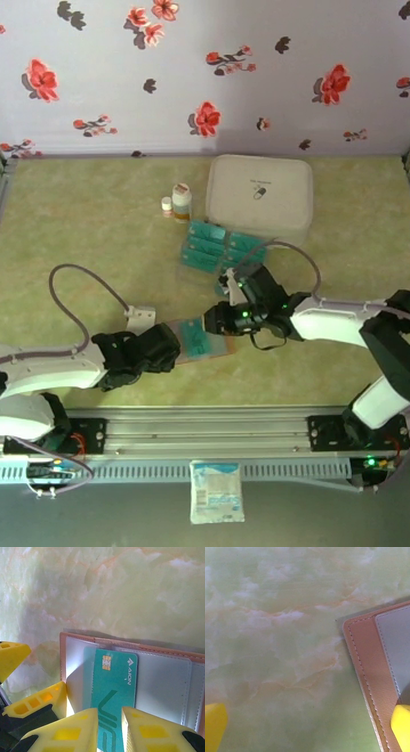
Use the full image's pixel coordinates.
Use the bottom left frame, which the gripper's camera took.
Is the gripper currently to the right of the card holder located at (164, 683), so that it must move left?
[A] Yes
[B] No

[B] No

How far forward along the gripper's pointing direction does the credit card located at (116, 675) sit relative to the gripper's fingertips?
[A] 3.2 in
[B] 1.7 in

[B] 1.7 in

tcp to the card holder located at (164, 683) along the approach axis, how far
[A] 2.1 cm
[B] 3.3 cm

[A] 2.1 cm

